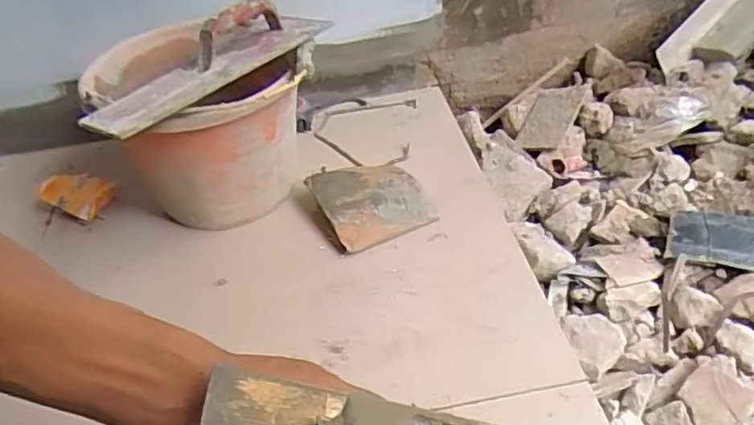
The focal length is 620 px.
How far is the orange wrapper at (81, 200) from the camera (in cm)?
87.8
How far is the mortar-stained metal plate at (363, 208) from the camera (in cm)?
82.6
